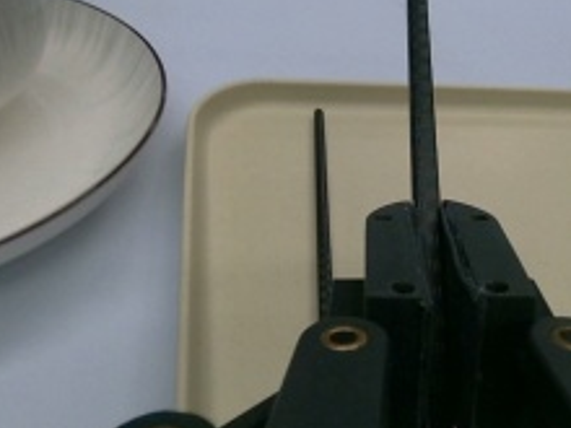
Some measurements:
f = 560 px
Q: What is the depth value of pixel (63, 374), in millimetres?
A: about 165 millimetres
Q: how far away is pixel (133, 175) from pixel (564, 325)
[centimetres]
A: about 18.7 centimetres
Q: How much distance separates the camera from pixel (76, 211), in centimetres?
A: about 17.4 centimetres
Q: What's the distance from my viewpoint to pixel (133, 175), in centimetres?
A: about 22.7 centimetres
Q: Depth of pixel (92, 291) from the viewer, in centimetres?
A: about 18.6 centimetres
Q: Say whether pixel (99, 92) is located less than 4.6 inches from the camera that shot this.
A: no
